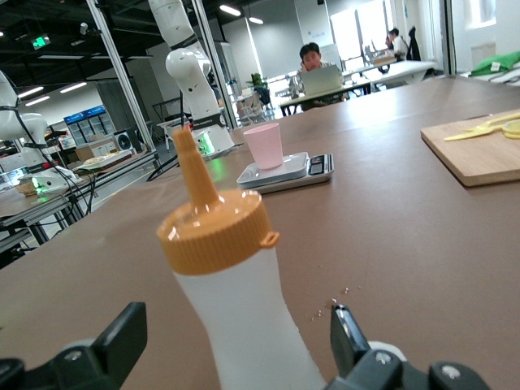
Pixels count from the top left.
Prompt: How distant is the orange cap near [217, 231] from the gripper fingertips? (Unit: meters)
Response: approx 0.058 m

